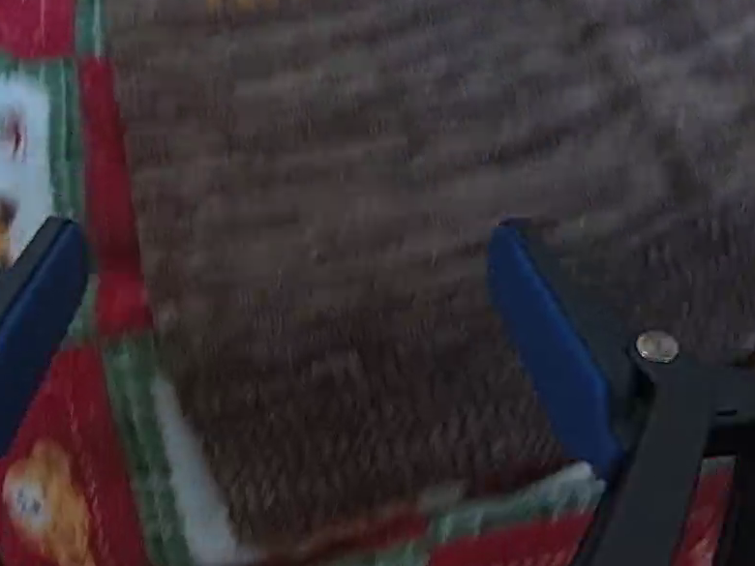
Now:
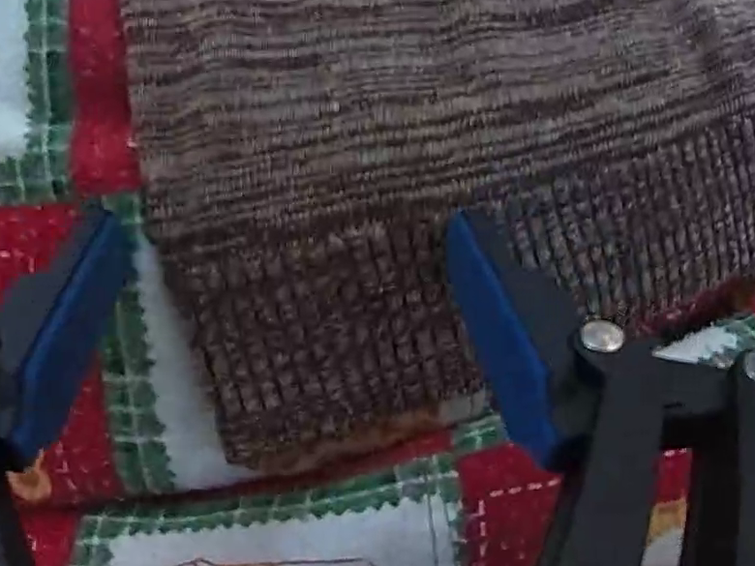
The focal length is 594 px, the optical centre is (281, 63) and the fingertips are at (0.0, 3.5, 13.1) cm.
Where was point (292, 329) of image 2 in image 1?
[283, 441]
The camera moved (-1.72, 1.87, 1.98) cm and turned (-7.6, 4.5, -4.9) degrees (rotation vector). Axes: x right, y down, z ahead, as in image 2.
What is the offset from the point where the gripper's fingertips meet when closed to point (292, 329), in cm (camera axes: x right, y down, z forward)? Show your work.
Same point in image 1: (283, 441)
Lens distortion: large, but it mostly cancels out here
Without the rotation = (283, 441) rotated by (7.6, -4.5, 4.9) degrees = (211, 337)
Parallax in x = 211 - 292 = -81 px
Pixels from centre = 211 - 281 = -70 px
Depth = (focal length · move right - pixels from centre · move ahead) / parallax = (594 · (-1.72) - (-70) · 1.98) / (-81) = (-1021.68 - (-138.6)) / (-81) = -883.08 / (-81) = 10.9 cm
Right of the camera ≈ 0.2 cm
Down from the camera ≈ 5.2 cm
Offset = (right, down, depth) - fingertips = (0.2, 5.2, 10.9) - (0.0, 3.5, 13.1) = (0.2, 1.7, -2.2) cm
Would the fingertips close on that exact spot? maybe
